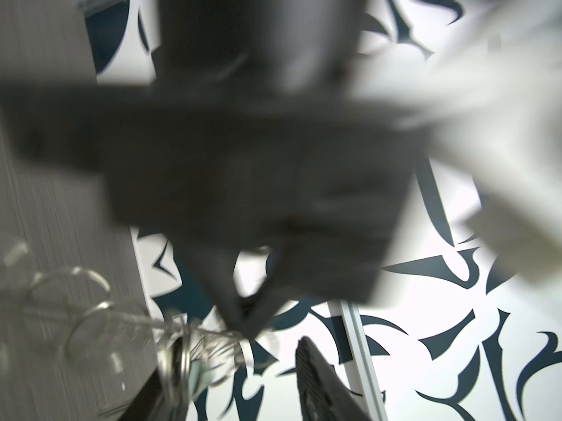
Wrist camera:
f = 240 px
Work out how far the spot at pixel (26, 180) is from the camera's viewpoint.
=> It's roughly 26.9 centimeters from the lens.
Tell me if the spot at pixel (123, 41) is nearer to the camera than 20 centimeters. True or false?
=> False.
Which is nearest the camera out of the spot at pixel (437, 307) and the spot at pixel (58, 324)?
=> Should be the spot at pixel (58, 324).
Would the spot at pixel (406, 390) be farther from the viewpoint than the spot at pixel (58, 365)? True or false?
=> True.
